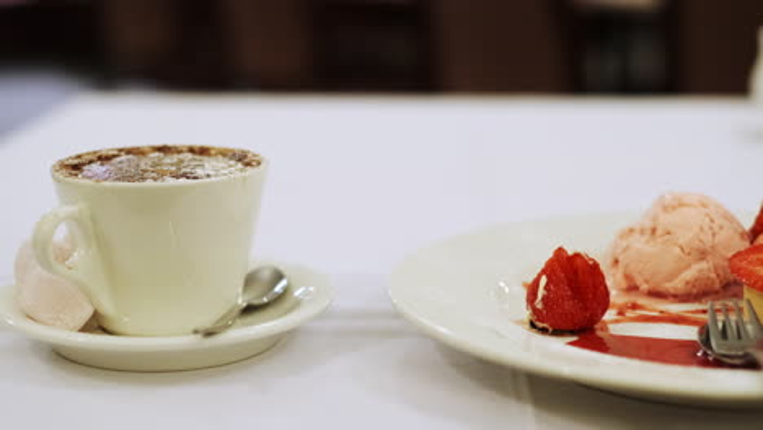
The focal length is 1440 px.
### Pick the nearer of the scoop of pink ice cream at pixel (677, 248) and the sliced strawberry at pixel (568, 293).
The sliced strawberry

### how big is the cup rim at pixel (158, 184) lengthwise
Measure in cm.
8.7 cm

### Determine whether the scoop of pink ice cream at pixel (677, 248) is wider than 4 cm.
Yes

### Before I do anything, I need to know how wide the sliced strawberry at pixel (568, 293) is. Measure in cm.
3.5 cm

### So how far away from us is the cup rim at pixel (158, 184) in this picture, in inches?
22.4 in

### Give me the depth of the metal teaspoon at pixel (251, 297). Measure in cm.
62.9 cm

